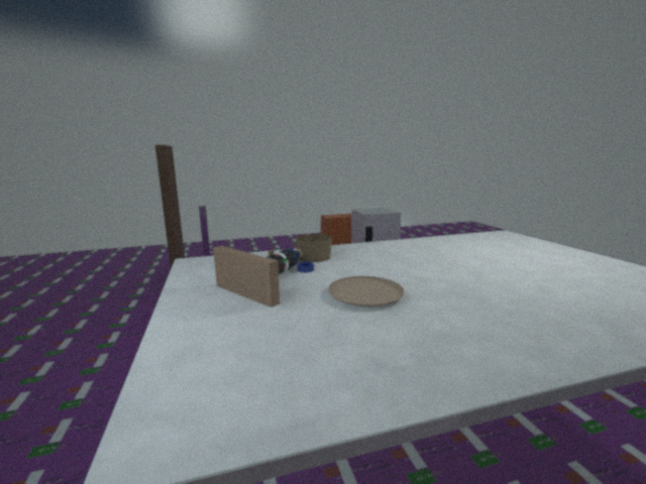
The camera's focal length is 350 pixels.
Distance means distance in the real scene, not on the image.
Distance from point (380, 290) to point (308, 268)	261 millimetres
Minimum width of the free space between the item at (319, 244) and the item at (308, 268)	52 millimetres
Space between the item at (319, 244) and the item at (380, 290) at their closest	212 millimetres
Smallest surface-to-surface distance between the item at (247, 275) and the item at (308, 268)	207 millimetres
